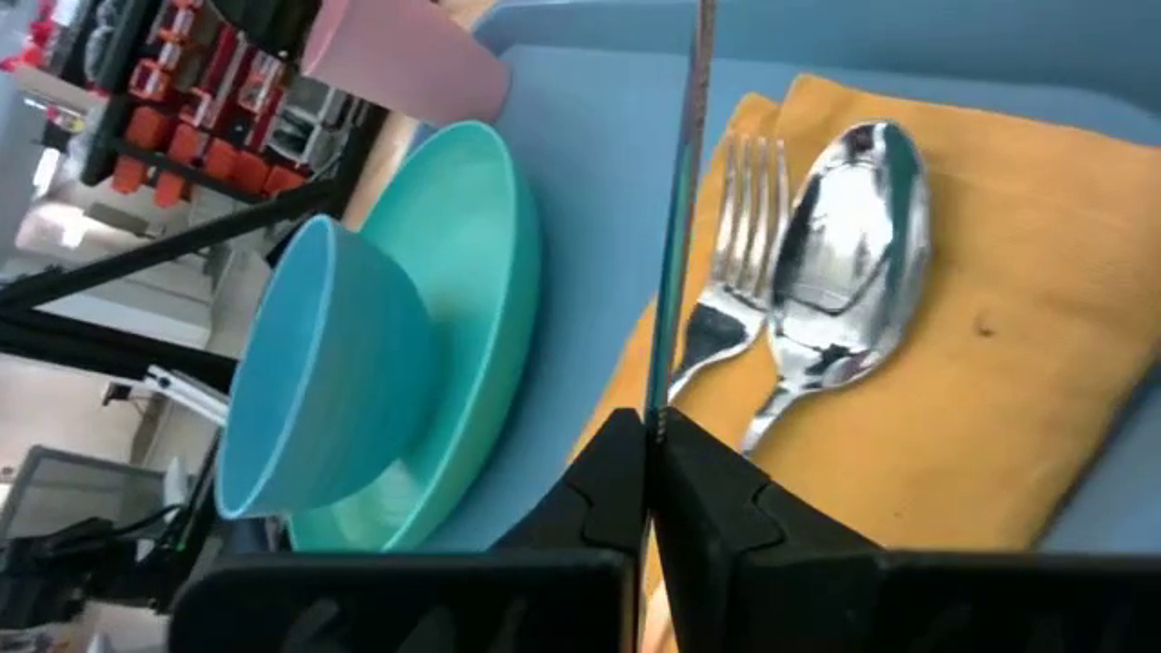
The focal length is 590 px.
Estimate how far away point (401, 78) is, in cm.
34.2
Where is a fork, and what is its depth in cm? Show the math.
Pixel: (722, 327)
Edges: (716, 362), (767, 141)
Apparent span = sqrt((767 - 716)**2 + (362 - 141)**2) = 227 px
Physical span ~ 6.5 cm
Depth = focal length * physical span / apparent span = 590 * 6.5 / 227 = 16.9 cm
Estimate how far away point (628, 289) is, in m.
0.231
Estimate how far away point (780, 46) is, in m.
0.199
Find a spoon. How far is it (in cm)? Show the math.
Pixel: (853, 243)
Edges: (772, 280), (917, 304)
Apparent span = sqrt((917 - 772)**2 + (304 - 280)**2) = 147 px
Physical span ~ 3.3 cm
Depth = focal length * physical span / apparent span = 590 * 3.3 / 147 = 13.2 cm
